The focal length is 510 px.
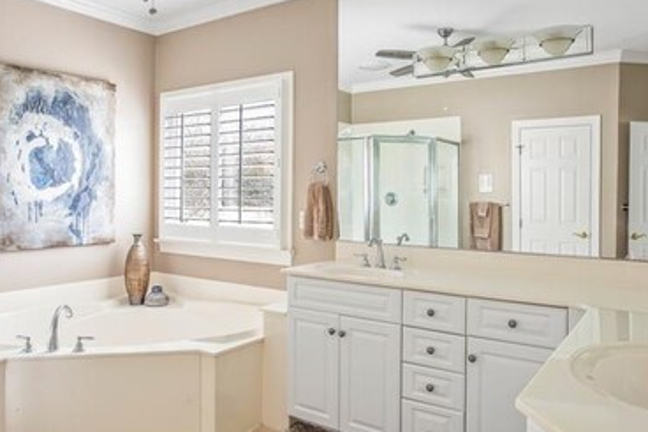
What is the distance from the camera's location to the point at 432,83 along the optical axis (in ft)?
8.96

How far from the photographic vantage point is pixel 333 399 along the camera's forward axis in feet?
8.52

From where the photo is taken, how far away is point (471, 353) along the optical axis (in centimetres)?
220

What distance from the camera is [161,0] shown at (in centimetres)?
345

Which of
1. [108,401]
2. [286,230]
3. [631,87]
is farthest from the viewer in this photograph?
[286,230]

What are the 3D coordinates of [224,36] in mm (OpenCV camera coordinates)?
(-709, -1282, 3563)

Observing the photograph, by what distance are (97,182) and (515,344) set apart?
289cm

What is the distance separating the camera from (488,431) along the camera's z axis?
7.07 feet

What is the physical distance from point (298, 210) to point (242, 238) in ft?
1.65

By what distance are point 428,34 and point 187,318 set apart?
2.37 metres

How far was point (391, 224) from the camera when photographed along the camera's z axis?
2.92 m

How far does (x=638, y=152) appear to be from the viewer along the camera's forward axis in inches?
86.3

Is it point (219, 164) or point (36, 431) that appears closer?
point (36, 431)

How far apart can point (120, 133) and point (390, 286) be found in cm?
246

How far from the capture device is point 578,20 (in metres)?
2.34

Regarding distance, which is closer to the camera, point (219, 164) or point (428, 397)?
point (428, 397)

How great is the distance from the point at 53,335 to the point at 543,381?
2.77m

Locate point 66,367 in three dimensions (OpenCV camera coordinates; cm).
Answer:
(-130, 76, 258)

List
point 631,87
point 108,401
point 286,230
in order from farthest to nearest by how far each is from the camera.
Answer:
1. point 286,230
2. point 108,401
3. point 631,87

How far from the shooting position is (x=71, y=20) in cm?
342

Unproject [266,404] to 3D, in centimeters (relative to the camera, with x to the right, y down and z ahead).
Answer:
(-33, 107, 293)

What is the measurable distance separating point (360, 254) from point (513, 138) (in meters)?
1.07
